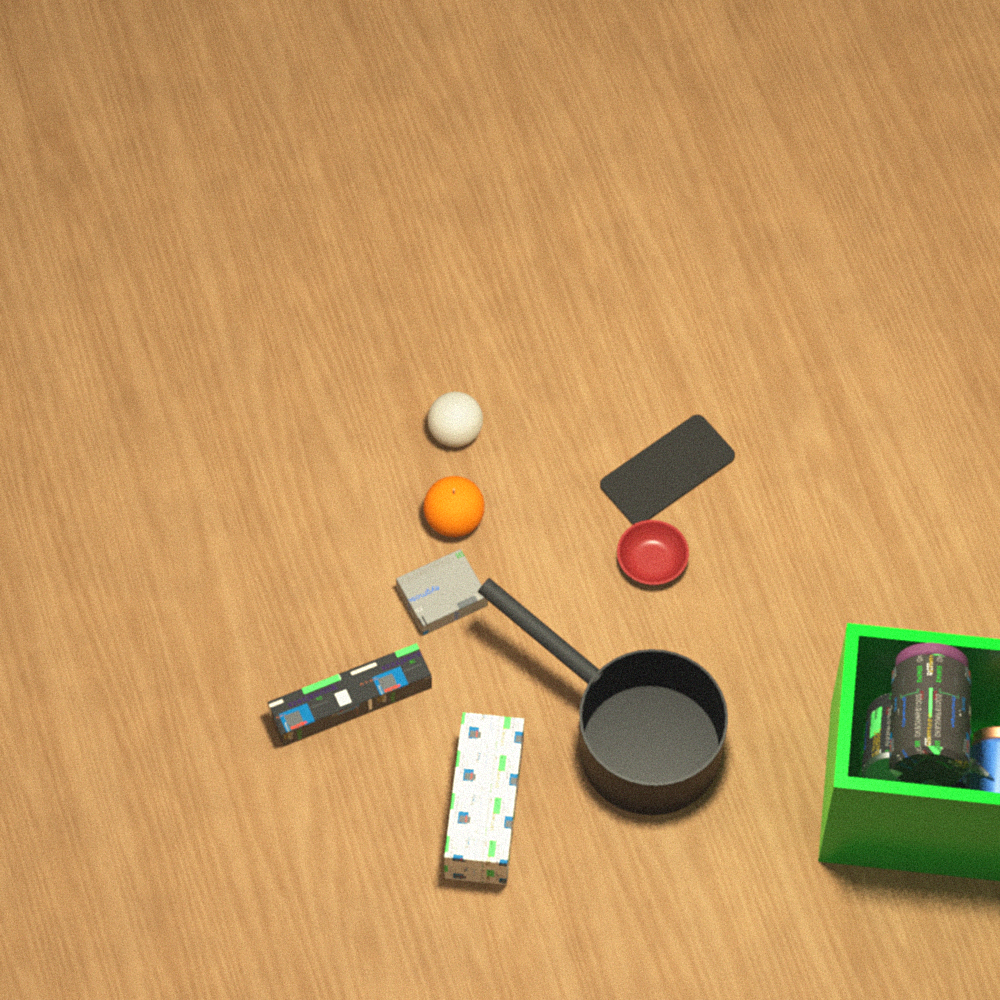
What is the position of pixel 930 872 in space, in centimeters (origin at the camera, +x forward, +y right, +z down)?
(432.9, 49.2, 42.6)

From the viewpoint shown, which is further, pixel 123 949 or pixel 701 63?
pixel 701 63

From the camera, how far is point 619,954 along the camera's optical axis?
428.6 centimetres

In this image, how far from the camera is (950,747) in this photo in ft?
13.567

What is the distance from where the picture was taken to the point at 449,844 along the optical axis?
4.275 meters

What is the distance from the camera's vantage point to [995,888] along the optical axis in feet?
14.188

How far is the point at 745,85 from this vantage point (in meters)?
4.823

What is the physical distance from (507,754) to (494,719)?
4.6 centimetres

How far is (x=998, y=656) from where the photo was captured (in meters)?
4.234

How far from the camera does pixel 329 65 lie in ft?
15.861

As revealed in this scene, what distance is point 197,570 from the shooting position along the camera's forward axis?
4505mm

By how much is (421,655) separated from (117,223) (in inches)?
28.49

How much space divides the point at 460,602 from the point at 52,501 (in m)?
0.513

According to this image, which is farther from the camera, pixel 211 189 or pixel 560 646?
pixel 211 189

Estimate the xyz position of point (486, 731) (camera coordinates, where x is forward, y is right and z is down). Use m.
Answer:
(4.339, -0.015, 0.265)

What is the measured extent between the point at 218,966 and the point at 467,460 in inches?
27.74

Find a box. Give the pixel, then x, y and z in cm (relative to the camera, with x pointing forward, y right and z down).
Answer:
(441, 592), at (446.3, -6.9, 10.9)
